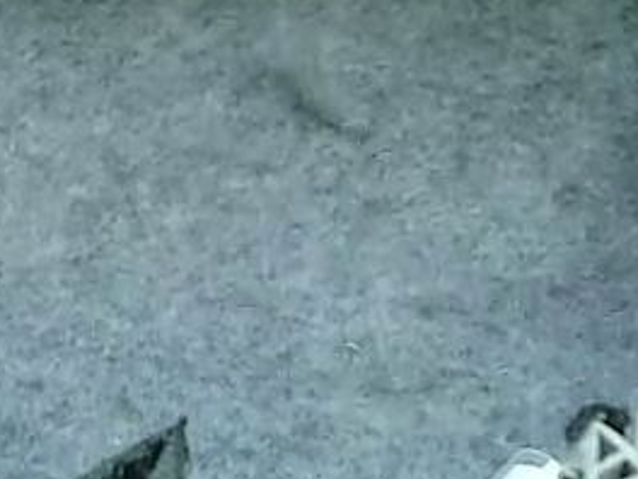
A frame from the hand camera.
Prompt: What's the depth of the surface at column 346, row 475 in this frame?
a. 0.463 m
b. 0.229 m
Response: b

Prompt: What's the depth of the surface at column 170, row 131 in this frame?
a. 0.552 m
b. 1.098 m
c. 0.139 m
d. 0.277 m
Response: d

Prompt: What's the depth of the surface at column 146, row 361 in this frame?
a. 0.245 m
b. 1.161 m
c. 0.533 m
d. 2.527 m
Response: a

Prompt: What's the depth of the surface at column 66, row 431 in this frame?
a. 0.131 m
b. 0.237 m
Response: b

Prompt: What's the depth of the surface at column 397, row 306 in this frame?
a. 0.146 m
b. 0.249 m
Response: b

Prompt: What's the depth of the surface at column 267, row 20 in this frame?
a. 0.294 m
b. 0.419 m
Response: a

